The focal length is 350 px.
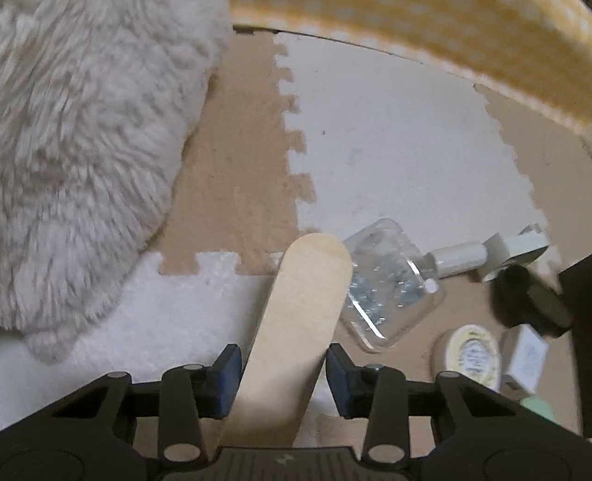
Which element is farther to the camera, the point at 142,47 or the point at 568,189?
the point at 568,189

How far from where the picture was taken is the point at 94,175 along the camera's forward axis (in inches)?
5.12

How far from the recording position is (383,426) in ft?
0.220

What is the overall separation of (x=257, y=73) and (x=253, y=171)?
12.5cm

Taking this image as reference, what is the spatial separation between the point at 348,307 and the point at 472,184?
0.195m

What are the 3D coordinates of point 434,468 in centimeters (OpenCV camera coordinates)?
(2.7, 4.2, 5.1)

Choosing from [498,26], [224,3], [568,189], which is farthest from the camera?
[568,189]

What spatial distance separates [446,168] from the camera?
0.305 m

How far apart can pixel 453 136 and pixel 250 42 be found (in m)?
0.241

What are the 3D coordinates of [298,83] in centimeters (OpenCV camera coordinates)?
(0.3, -15.2, 30.9)

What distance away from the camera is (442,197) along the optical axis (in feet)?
0.933

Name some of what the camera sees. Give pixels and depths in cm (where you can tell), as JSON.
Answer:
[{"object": "clear plastic case", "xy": [392, 286]}, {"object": "foam mat", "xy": [378, 142], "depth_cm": 29.5}]

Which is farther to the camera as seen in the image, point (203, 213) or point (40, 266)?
point (203, 213)

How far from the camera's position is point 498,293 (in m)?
0.244

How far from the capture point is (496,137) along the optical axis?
36.6 cm

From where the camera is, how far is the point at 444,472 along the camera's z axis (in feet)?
0.160

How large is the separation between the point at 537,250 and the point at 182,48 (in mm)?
275

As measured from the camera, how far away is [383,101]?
0.329 metres
